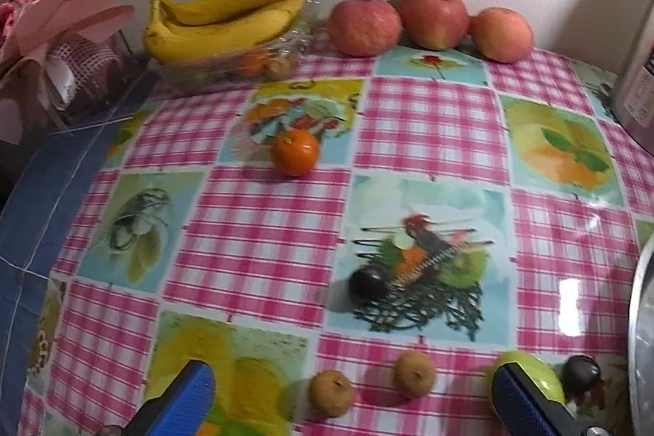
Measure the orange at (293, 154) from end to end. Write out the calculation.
True size ~ 3.8 cm
Edges: (284, 176), (305, 129)
Size in the image = sqrt((305 - 284)**2 + (176 - 129)**2) = 51 px
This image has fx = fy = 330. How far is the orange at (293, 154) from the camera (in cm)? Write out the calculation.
Depth = focal length * true size / size in the image = 330 * 3.8 / 51 = 24.6 cm
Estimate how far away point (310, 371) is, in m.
0.194
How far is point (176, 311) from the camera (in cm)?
21.6
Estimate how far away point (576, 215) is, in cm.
21.8
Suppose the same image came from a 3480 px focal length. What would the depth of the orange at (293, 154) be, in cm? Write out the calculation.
Depth = focal length * true size / size in the image = 3480 * 3.8 / 51 = 259.3 cm
